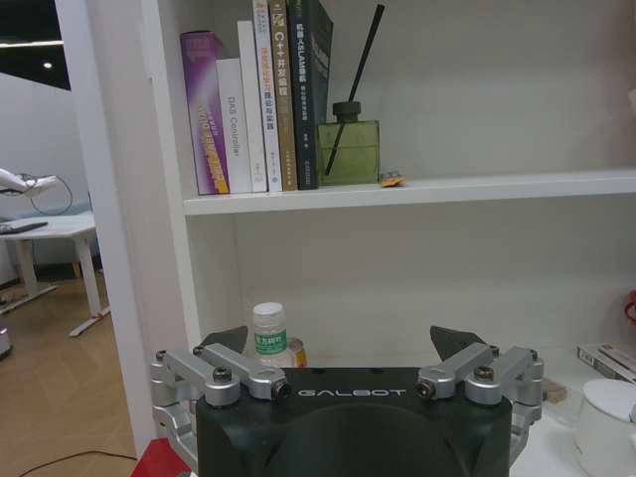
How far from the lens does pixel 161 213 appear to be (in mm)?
728

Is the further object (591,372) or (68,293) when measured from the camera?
(68,293)

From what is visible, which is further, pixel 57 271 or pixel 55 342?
pixel 57 271

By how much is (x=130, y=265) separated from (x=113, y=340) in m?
2.20

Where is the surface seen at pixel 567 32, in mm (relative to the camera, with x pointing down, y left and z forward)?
(-350, -411, 641)

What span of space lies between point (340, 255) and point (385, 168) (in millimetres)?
179

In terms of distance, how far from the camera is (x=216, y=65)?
49.1cm

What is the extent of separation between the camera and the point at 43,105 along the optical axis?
437.4 cm

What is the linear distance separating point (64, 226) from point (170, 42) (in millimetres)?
3137

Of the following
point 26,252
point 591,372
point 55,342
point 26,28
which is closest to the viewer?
point 591,372

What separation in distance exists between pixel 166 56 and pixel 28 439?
201.7 cm

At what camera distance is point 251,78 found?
1.605ft

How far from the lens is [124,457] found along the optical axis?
1.58 meters

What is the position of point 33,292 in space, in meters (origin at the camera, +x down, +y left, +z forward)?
(0.450, 2.630, 3.565)

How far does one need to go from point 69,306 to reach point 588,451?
3761 millimetres

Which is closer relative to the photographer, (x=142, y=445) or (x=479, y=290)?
(x=479, y=290)

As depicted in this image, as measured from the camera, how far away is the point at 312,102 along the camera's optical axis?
0.50 metres

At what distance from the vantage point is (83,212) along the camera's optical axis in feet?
13.39

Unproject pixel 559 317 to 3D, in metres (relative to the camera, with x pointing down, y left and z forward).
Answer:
(0.143, -0.466, 0.750)

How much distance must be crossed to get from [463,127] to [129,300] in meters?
0.70

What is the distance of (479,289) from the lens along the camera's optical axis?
2.433 feet

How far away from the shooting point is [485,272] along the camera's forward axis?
73.4cm

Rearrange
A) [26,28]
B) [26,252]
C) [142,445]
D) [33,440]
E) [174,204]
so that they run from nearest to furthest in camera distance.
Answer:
[174,204] < [142,445] < [33,440] < [26,252] < [26,28]
